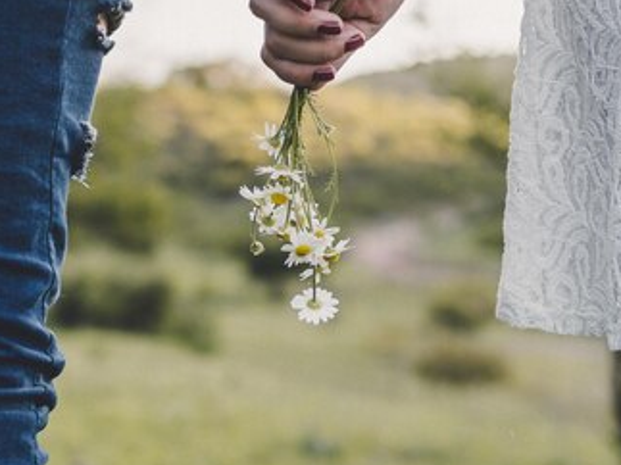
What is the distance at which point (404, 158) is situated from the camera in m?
8.49

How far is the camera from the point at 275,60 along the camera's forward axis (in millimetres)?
1159

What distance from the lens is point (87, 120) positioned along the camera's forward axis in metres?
0.87

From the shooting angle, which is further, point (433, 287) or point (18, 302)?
point (433, 287)

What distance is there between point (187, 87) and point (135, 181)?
0.85 m

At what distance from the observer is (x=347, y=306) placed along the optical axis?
845cm

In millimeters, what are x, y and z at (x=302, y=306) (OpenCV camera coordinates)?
(-9, 86, 1300)

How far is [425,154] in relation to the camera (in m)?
8.26

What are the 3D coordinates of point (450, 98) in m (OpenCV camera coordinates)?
(0.60, -0.58, 4.82)

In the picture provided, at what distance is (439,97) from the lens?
499cm

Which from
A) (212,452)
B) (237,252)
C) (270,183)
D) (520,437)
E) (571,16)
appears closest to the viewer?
(571,16)

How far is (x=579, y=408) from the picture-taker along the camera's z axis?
638 centimetres

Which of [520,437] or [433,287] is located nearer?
[520,437]

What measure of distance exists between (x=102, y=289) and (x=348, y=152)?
2.13 meters

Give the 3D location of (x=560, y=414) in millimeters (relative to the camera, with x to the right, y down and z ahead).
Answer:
(1390, 1011, 6279)

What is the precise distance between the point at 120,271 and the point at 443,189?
2499 mm

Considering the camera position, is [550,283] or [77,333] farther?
[77,333]

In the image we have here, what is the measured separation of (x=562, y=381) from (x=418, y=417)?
1579 millimetres

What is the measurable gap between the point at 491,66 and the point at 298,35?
3523mm

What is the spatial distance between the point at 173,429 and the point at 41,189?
4.21 m

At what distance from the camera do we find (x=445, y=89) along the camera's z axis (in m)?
4.53

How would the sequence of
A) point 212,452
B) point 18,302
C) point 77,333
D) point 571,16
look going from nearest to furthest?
point 18,302
point 571,16
point 212,452
point 77,333

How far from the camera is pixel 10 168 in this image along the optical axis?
2.59 ft
